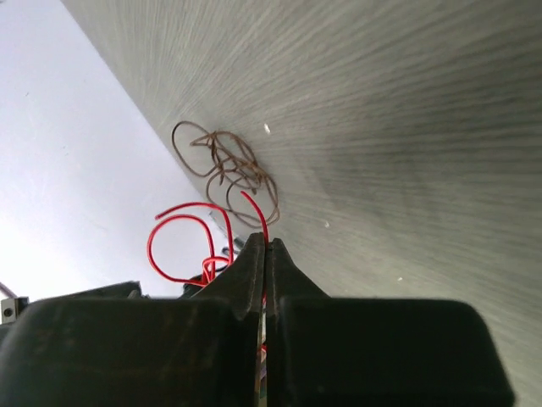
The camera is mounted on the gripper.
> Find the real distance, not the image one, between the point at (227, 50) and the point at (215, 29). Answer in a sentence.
A string stretched from the point at (227, 50) to the point at (215, 29) would measure 1.0 centimetres.
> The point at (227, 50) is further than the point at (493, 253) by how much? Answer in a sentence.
From the camera, the point at (227, 50) is more distant than the point at (493, 253) by 6.0 centimetres.
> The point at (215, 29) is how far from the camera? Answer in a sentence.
Seen from the camera, the point at (215, 29) lies at a depth of 14.5 centimetres.
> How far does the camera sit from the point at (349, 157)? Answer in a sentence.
The z-distance from the camera to the point at (349, 157) is 12.0 centimetres.
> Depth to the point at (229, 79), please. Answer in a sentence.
The camera's distance to the point at (229, 79) comes out to 16.8 centimetres.
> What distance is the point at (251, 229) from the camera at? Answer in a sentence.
From the viewpoint of this photo, the point at (251, 229) is 42.2 centimetres away.
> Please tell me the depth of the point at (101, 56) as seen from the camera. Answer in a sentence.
Along the camera's viewing axis, the point at (101, 56) is 66.9 centimetres out.
